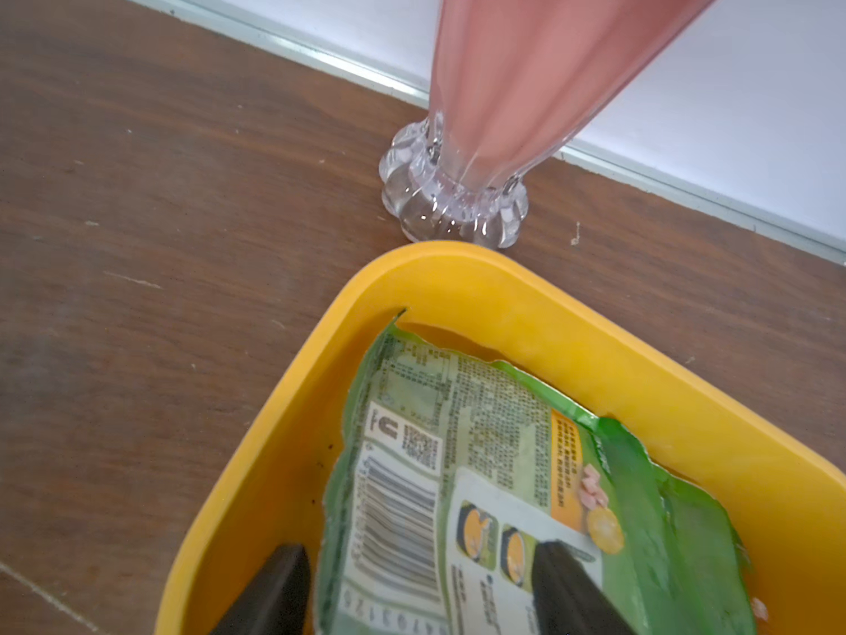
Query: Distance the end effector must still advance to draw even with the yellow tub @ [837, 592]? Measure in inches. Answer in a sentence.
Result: The approach depth from the fingertips to the yellow tub @ [837, 592] is about 1.5 in.
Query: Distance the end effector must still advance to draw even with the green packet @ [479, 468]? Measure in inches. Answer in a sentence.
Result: The approach depth from the fingertips to the green packet @ [479, 468] is about 1.6 in.
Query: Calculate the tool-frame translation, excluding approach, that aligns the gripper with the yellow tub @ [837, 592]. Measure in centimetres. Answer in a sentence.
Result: To center the yellow tub @ [837, 592] on the tool axis, the gripper moves 18.7 cm right and 7.7 cm down.
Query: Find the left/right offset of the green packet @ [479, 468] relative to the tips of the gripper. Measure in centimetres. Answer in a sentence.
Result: The lateral shift required before the jaws line up with the green packet @ [479, 468] is 2.6 cm right.
